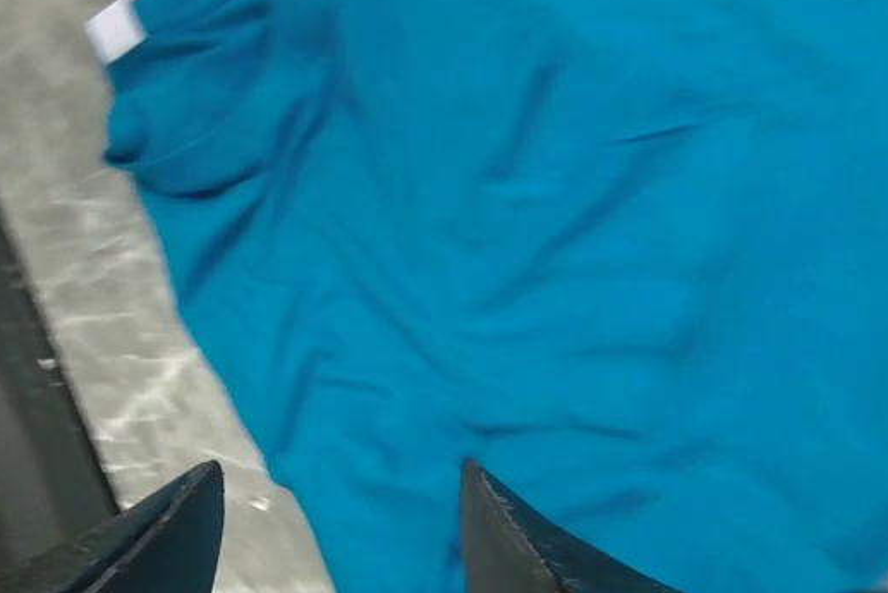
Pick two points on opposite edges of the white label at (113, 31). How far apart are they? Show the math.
True size ≈ 2.7 cm
Opposite edges: (93, 42), (137, 20)
Apparent size = √((137 - 93)² + (42 - 20)²) = 49 px
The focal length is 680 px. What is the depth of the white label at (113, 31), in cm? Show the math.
Depth = focal length · true size / apparent size = 680 · 2.7 / 49 = 37.5 cm
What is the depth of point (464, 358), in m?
0.33
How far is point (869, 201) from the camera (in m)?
0.30
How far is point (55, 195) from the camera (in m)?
0.39
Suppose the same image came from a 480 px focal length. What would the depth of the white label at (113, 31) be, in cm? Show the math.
Depth = focal length · true size / apparent size = 480 · 2.7 / 49 = 26.4 cm
